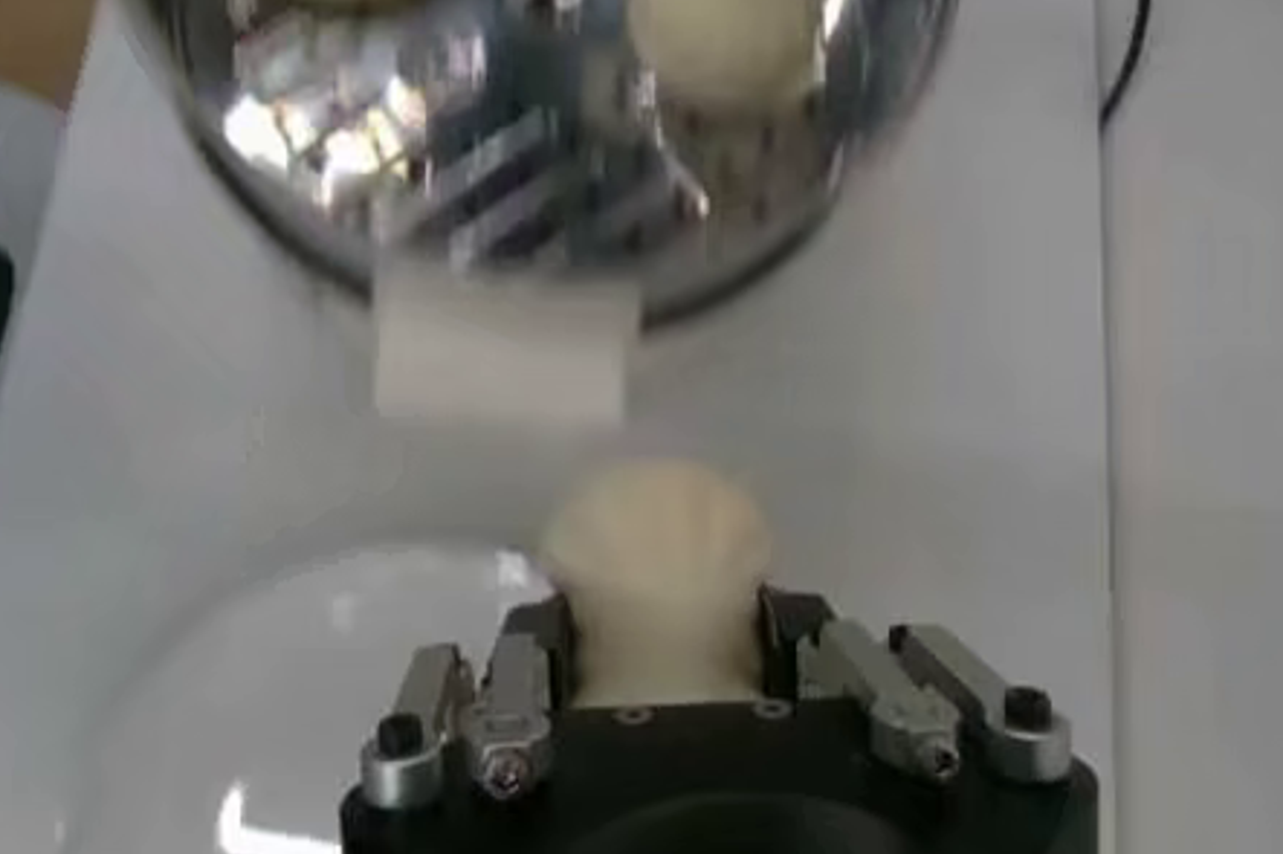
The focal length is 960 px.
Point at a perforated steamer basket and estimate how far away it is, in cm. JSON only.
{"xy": [447, 128], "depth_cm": 37.2}
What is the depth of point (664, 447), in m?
0.520
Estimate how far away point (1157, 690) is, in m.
0.522
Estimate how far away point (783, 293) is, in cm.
55.2
